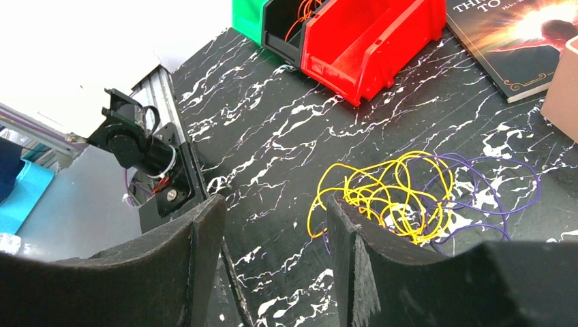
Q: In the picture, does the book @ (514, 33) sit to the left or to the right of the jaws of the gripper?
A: right
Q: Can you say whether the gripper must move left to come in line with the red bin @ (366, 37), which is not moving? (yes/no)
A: No.
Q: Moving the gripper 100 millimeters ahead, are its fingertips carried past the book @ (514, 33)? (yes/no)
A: No.
